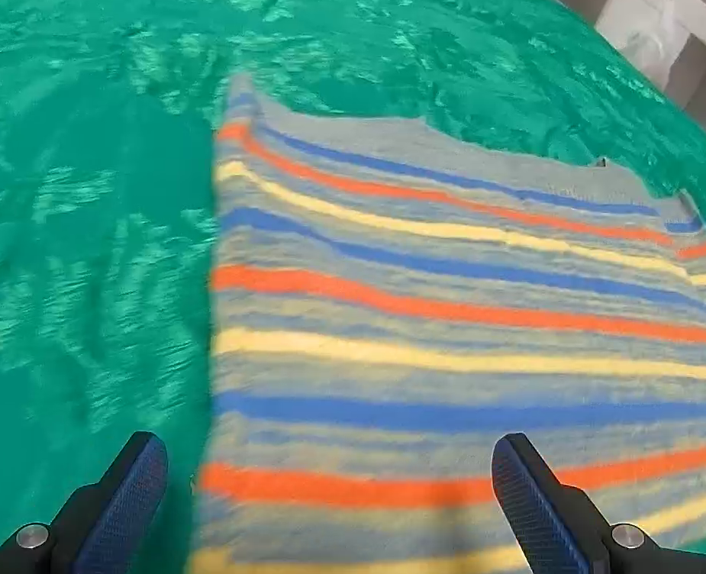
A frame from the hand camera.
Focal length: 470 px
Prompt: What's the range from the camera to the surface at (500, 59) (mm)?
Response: ~417 mm

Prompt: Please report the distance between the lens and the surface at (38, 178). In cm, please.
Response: ~18.7 cm

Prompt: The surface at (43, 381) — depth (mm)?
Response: ~137 mm

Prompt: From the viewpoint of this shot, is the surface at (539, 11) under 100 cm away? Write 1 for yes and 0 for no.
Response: 1

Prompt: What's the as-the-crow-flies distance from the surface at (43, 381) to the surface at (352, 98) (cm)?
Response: ~24.9 cm

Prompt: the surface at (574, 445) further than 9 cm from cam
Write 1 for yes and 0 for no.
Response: 1

